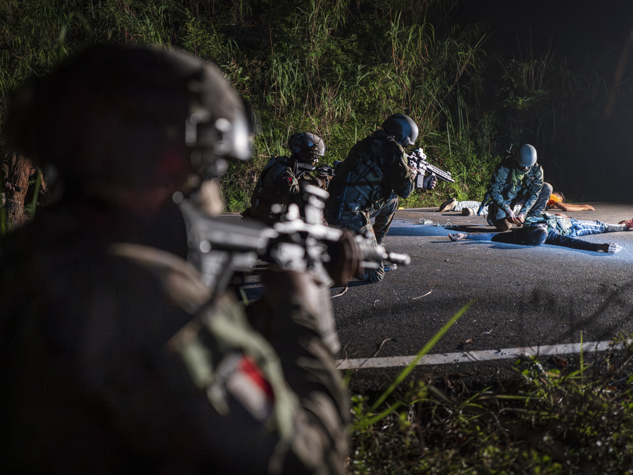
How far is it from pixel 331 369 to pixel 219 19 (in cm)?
1552

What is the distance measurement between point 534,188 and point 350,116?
688cm

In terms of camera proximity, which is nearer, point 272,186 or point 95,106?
point 95,106

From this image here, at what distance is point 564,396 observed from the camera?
1.61 m

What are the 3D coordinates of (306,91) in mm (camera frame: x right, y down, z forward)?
(-303, -4182, 13453)

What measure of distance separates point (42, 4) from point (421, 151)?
9.34m

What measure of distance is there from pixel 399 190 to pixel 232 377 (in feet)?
14.5

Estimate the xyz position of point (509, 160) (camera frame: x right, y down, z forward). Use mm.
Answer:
(3096, -1241, 7736)

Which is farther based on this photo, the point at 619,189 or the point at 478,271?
the point at 619,189

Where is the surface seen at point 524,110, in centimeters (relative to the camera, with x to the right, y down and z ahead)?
(708, -433, 1643)

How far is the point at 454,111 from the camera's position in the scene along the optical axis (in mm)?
16327

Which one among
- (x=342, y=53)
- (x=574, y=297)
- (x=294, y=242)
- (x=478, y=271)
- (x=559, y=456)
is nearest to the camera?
(x=294, y=242)

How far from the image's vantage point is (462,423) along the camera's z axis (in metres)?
1.57

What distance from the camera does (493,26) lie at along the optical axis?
16274mm

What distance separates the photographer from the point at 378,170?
482cm

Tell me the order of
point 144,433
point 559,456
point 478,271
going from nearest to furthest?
point 144,433 < point 559,456 < point 478,271

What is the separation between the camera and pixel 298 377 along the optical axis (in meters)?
0.65

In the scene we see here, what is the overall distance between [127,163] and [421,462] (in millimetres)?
1126

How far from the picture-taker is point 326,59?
46.2ft

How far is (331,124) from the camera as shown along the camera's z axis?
12.9m

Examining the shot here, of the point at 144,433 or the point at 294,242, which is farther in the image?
the point at 294,242

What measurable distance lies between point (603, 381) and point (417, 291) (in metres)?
2.79

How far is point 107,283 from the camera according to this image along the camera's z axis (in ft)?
1.63
